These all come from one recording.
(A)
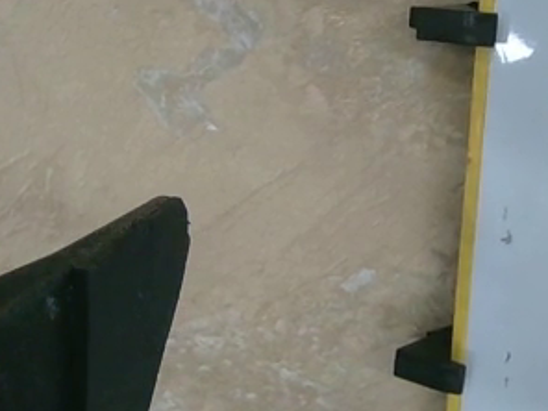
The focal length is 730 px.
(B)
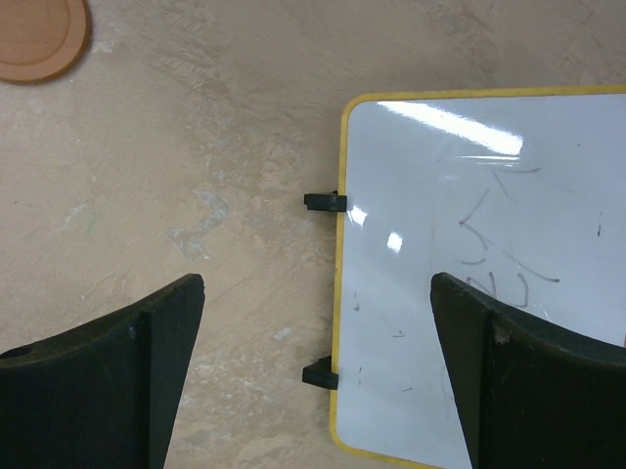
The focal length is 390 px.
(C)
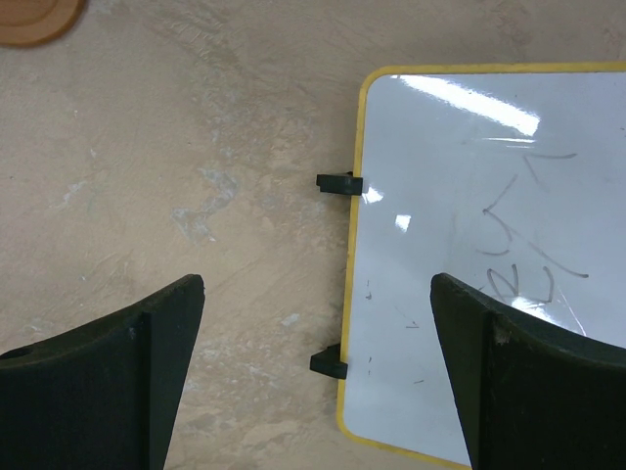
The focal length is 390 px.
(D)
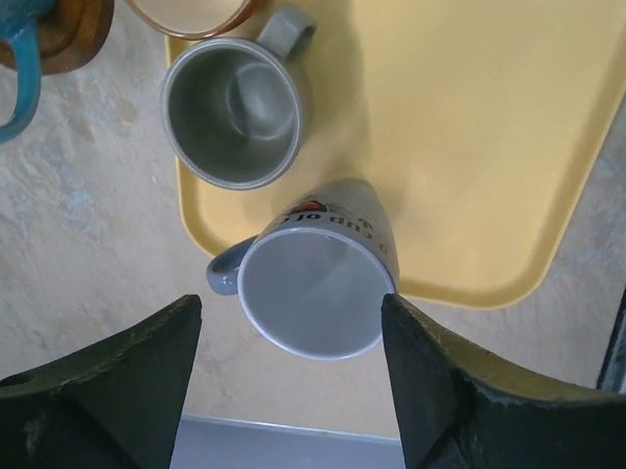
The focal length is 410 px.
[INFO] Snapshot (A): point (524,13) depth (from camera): 26.2 cm
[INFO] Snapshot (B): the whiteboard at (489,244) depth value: 27.8 cm
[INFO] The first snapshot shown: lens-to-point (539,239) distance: 28.3 cm
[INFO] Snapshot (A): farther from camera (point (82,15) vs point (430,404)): Point (430,404)
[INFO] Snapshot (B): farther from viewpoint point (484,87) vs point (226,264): Point (484,87)
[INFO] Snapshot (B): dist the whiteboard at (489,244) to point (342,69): 18.6 cm
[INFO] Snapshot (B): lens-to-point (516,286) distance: 27.6 cm
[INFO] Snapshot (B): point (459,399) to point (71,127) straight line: 30.0 cm
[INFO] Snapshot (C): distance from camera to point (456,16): 31.2 cm
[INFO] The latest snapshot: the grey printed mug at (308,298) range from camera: 18.5 cm
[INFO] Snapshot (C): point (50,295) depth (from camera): 27.3 cm
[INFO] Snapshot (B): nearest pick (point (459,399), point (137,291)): Point (459,399)
